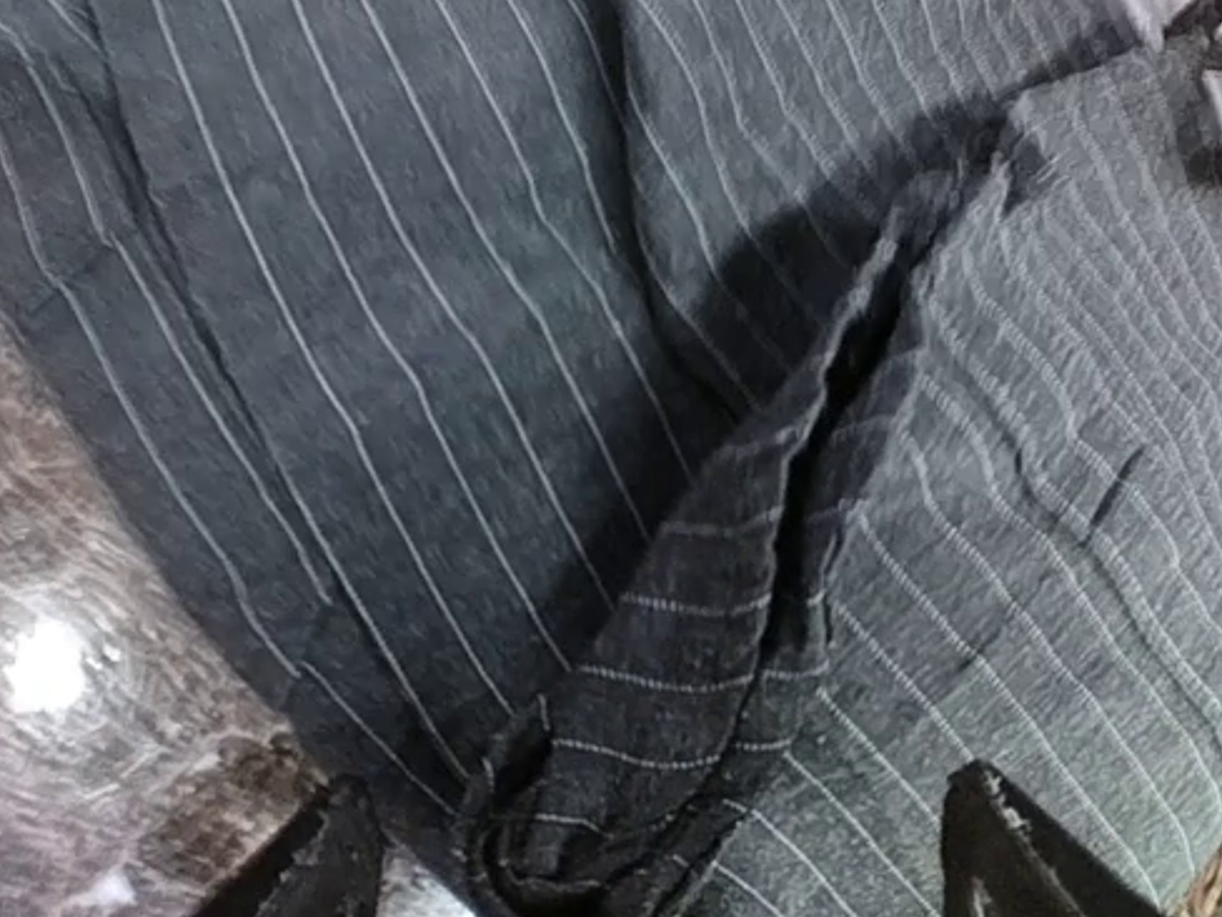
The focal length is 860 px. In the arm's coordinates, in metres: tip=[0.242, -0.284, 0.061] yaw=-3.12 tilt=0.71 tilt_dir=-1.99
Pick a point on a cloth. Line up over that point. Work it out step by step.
Cloth: pixel (692, 740)
Spot straight below the gripper: (615, 780)
Offset right in the picture ~ 0.011 m
Offset up in the picture ~ 0.005 m
Picture right, in the arm's axes = (cos(yaw), sin(yaw)) = (cos(-3.12), sin(-3.12)) = (-1.000, -0.022)
Picture up, in the arm's axes = (-sin(yaw), cos(yaw)) = (0.022, -1.000)
Move = offset right * picture right + offset up * picture up = 0.011 * (-1.000, -0.022) + 0.005 * (0.022, -1.000) = (-0.011, -0.005) m
New position = tip + move = (0.242, -0.284) + (-0.011, -0.005) = (0.231, -0.289) m
Distance to move = sqrt((-0.011)**2 + (-0.005)**2) = 0.012 m
Lined up before moving (within 0.02 m)? 0.012 < 0.02, so yes
